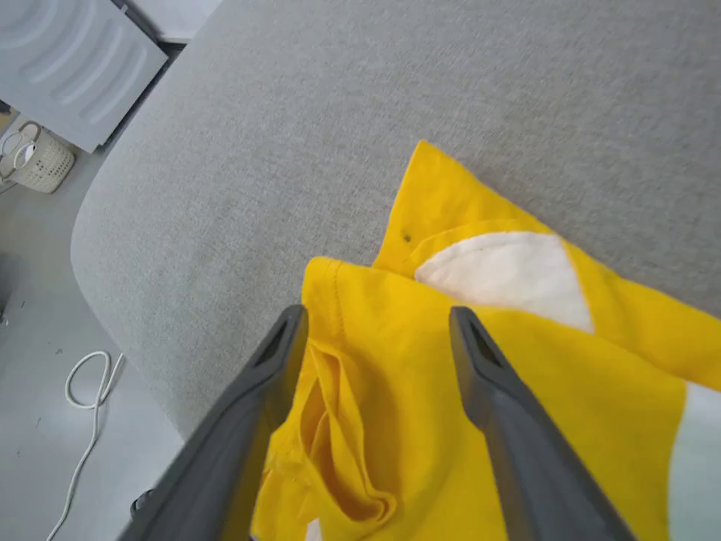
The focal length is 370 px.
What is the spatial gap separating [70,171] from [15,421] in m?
1.001

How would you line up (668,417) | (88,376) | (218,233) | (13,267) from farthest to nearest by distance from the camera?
1. (13,267)
2. (88,376)
3. (218,233)
4. (668,417)

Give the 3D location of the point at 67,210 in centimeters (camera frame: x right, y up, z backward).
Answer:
(-115.1, 23.5, -148.1)

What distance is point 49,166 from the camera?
1.495 m

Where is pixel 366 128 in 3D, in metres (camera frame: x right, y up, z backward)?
(0.004, 0.084, -0.217)

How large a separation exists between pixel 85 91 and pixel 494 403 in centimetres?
156.6

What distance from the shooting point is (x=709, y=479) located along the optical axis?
0.318 feet

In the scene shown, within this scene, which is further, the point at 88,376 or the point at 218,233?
the point at 88,376

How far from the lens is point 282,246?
219 mm

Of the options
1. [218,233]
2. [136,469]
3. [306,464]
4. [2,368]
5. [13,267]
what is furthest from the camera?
[13,267]

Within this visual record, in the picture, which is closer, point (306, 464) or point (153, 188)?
point (306, 464)

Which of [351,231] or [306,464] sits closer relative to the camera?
[306,464]

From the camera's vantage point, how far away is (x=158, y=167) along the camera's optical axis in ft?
1.039

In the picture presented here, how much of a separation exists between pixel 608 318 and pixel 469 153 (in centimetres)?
9.8

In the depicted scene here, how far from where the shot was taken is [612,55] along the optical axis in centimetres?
16.1

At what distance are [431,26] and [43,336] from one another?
60.15 inches

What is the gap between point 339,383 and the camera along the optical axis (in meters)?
0.136

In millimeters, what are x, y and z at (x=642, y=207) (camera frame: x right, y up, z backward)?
(106, 24, -132)

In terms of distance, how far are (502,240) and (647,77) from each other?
0.334 ft

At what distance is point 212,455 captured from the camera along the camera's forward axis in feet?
0.208

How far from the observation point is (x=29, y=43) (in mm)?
1078

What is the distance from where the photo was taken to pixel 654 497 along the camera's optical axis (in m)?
0.102

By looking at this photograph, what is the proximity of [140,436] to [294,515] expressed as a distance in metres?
0.920
